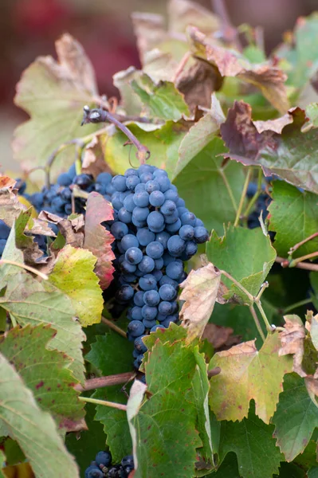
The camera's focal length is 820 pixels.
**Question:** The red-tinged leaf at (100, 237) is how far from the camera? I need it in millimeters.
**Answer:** ~594 mm

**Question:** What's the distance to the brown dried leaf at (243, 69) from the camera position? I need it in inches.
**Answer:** ~28.3 in

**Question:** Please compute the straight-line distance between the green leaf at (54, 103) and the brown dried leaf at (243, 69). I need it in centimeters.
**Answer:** ~20.6 cm

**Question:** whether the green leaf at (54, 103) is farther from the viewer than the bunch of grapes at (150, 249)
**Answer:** yes

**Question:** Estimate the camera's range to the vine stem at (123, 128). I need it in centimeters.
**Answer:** ~66.2 cm

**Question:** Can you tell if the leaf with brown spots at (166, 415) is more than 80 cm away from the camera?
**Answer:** no

